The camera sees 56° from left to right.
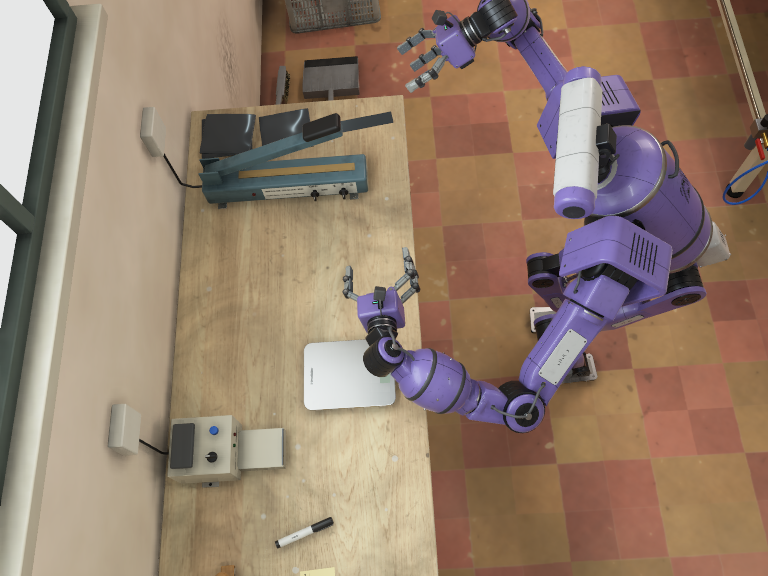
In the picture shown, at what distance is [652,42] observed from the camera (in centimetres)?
321.5

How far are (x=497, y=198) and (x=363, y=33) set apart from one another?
1050mm

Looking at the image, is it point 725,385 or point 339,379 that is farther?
point 725,385

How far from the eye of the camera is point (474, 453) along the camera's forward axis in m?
2.545

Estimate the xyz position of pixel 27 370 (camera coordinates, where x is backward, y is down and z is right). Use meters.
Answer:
(-1.063, 0.121, -0.521)

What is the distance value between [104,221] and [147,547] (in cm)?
70.5

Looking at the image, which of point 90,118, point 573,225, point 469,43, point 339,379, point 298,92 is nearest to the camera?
point 90,118

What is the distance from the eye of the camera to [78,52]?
1.301 meters

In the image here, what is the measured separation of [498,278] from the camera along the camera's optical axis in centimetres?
280.5

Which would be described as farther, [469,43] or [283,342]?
[283,342]

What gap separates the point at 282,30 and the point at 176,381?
2.127 meters

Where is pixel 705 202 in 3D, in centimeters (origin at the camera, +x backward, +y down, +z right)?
(-288.3, -33.9, 127.5)

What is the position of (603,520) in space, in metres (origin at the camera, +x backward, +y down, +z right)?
(-2.431, 0.777, 0.734)

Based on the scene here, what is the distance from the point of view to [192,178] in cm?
202.3

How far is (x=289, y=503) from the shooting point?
165.6 cm

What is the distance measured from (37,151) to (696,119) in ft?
8.797

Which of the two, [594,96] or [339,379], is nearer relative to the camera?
[594,96]

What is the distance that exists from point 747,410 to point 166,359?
6.496 feet

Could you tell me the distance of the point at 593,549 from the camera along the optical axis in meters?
2.397

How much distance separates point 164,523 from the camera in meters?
1.654

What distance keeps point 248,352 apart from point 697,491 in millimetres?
1622

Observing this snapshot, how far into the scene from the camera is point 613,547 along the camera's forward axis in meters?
2.396

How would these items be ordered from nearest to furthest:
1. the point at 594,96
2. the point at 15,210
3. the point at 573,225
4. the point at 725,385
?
1. the point at 15,210
2. the point at 594,96
3. the point at 725,385
4. the point at 573,225
